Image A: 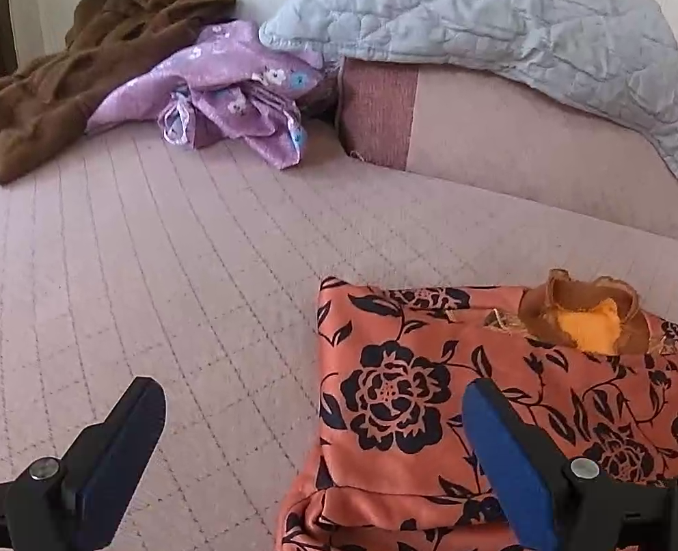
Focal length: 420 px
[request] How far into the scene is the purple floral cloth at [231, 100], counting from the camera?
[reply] 443 millimeters or so.
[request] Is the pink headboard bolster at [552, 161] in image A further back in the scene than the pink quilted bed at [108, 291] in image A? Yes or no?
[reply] Yes
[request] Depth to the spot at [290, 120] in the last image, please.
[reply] The camera is 463 millimeters from the spot at [290, 120] in the last image.
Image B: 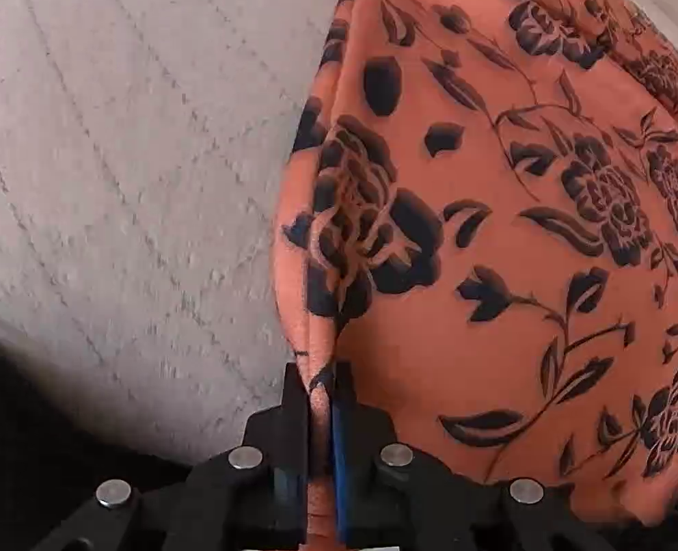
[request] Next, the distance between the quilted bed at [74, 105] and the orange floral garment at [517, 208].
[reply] Just about 151 millimeters.
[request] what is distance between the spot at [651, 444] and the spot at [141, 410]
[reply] That's roughly 209 millimeters.
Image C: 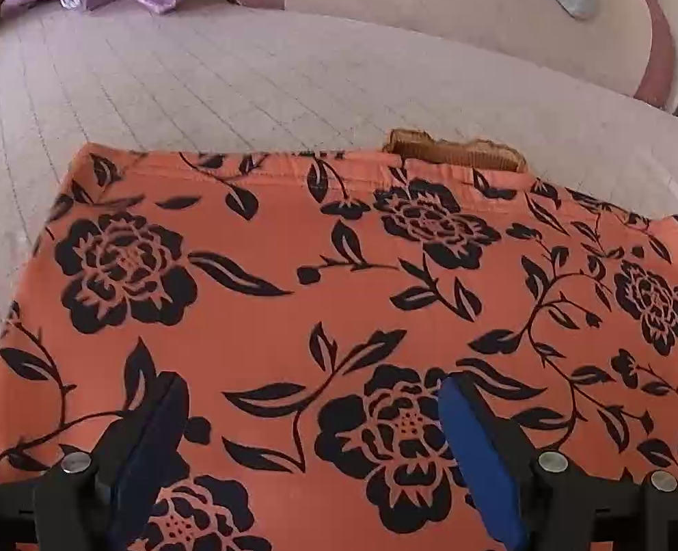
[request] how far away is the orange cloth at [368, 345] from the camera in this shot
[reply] Estimated at 186 millimeters.
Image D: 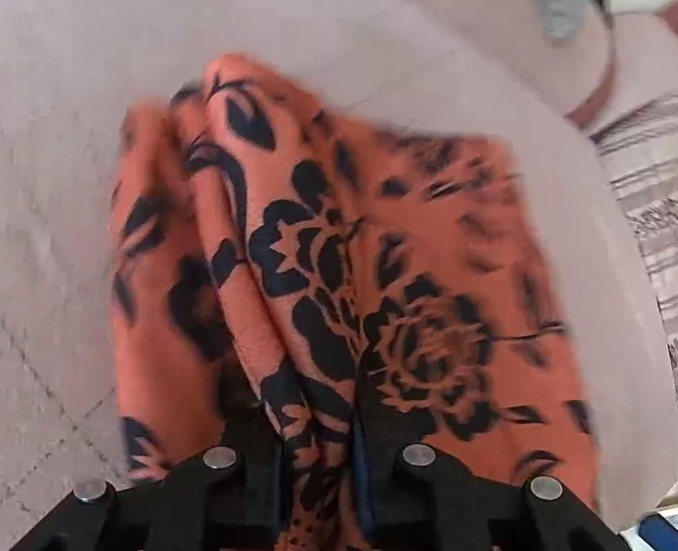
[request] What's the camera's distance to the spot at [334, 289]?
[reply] 99 millimeters from the camera.
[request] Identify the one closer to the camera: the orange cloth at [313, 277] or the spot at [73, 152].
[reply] The orange cloth at [313, 277], I think.
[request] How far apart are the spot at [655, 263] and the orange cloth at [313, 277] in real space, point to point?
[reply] My estimate is 850 millimeters.
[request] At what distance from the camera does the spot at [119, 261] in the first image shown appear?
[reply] Approximately 335 millimeters.
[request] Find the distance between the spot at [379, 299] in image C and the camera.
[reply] The depth is 203 millimeters.
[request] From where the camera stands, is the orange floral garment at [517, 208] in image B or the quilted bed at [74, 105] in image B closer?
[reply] Closer: the quilted bed
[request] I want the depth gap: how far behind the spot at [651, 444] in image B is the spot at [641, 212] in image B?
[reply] Around 29 millimeters, I think.
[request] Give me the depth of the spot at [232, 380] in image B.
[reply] 98 millimeters, roughly.
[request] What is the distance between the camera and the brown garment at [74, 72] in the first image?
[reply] Its depth is about 453 millimeters.
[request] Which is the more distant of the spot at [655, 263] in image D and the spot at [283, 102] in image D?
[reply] Looks like the spot at [655, 263] in image D.
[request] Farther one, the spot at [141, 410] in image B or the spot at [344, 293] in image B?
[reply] The spot at [344, 293] in image B is further.
